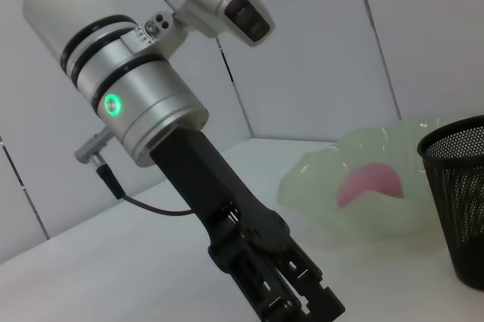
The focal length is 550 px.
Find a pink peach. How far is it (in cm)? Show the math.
Pixel: (372, 184)
Opposite edges: (340, 187), (399, 177)
Span in pixels = sqrt((399 - 340)**2 + (187 - 177)**2) = 60 px
Physical span ~ 6.0 cm
Distance = focal length * physical span / span in pixels = 550 * 6.0 / 60 = 55.0 cm
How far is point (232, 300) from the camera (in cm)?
50.9
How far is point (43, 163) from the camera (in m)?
0.890
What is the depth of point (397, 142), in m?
0.637
